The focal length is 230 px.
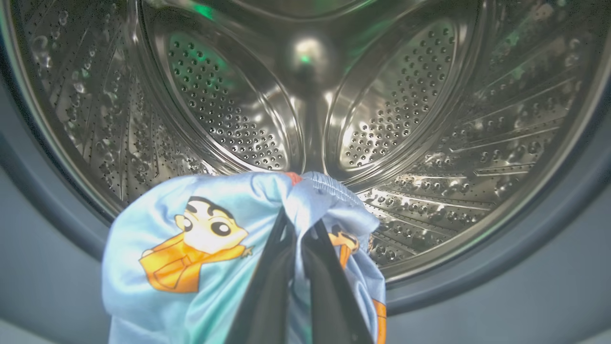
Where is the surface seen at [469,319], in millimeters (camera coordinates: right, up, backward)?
(108, -101, -148)

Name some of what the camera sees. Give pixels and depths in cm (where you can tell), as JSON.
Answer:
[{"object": "clothes", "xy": [191, 239]}, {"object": "grey rubber gasket", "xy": [48, 248], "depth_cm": 11.5}]

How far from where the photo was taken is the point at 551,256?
0.132m

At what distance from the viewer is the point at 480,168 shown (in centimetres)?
30.8

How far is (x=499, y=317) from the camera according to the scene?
13.8cm

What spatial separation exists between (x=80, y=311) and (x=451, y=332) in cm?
21.9

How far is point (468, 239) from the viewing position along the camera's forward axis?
0.185 meters

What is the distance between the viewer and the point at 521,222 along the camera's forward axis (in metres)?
0.155

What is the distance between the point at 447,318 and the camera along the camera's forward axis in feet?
0.514

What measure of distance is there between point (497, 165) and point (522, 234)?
0.173 m

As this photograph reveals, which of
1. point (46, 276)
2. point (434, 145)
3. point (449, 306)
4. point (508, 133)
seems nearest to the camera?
point (46, 276)

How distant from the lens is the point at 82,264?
12.9 cm

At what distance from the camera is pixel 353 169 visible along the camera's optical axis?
45.3cm

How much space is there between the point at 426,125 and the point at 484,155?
109 mm

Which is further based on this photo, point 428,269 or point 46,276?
point 428,269

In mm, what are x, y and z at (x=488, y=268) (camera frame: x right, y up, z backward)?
(131, -73, -163)

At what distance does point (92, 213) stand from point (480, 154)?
416 millimetres

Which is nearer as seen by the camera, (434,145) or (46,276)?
(46,276)
